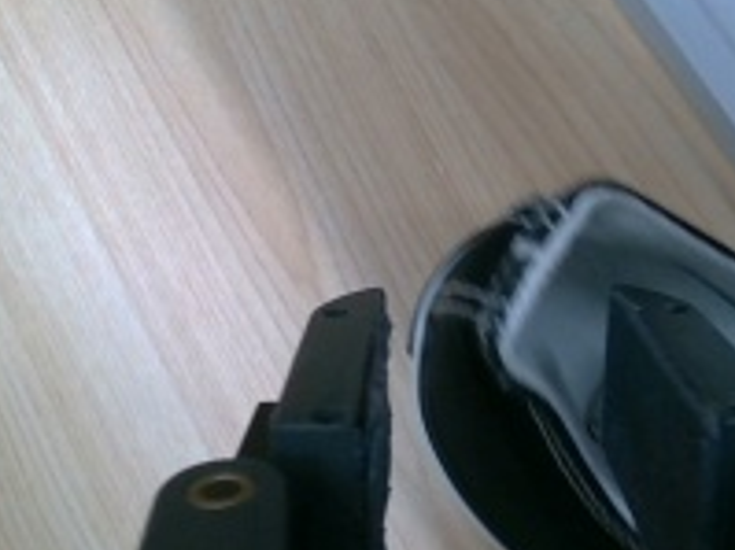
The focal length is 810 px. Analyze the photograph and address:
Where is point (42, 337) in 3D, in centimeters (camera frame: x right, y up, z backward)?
(-7.5, -1.5, -19.3)

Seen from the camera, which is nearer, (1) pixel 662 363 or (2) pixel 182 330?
(1) pixel 662 363

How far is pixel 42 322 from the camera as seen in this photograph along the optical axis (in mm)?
193

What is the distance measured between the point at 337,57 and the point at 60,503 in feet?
0.397

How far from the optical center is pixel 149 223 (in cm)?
19.3

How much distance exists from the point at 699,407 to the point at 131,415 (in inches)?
5.72

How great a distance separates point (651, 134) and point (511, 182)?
0.034 metres

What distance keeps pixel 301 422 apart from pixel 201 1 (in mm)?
151

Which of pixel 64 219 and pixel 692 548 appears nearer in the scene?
pixel 692 548

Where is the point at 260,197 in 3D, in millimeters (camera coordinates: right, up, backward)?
(-24, 18, -190)

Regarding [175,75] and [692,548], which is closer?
[692,548]

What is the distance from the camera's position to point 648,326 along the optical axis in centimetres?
8.8

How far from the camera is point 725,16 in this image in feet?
0.561

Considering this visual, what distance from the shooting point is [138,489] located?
18.5cm

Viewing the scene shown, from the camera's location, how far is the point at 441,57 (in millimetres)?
188

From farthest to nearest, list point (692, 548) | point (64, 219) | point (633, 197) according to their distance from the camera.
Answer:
point (64, 219)
point (633, 197)
point (692, 548)

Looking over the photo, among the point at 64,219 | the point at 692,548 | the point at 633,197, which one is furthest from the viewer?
the point at 64,219

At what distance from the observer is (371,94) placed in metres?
0.189

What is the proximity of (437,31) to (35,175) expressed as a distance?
0.102 metres

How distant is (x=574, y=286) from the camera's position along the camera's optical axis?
0.539ft

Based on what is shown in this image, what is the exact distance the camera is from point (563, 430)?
0.162 meters

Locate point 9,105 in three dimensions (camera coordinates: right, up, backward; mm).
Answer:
(-86, 41, -202)

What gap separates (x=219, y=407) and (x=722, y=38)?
0.138 m
